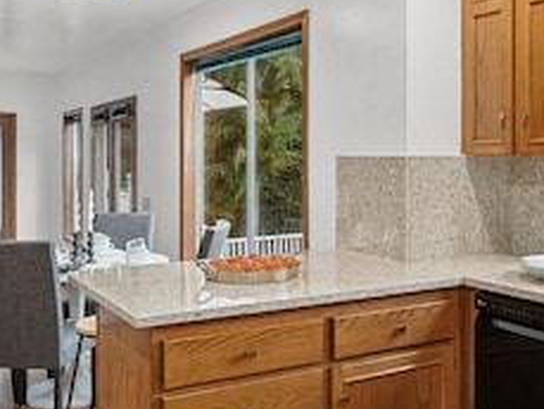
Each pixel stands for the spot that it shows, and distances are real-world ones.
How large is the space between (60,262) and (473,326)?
2.89 m

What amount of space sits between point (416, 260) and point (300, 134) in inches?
57.4

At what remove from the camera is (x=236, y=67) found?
5.21 m

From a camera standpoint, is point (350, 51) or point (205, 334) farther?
point (350, 51)

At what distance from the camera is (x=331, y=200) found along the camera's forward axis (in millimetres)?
3682

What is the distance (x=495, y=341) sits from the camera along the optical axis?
2.61 m

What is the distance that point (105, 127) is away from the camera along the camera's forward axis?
7.43 m

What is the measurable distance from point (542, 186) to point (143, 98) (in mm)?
3816

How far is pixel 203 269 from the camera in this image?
2.91 m

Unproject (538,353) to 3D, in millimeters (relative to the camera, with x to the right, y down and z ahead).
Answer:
(877, 485, 2439)

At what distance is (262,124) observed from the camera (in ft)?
16.2

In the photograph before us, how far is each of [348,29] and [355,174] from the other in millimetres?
678

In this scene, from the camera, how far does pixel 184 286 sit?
8.74ft

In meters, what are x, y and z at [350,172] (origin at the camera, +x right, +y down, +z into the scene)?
(0.37, -0.15, 3.50)

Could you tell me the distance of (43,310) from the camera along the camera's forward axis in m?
3.89

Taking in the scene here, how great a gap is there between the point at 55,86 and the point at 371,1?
6.65 m

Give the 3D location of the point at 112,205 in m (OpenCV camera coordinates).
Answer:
(-1.48, 0.00, 7.38)

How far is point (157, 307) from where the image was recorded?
7.46 ft

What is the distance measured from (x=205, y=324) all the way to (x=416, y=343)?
82cm
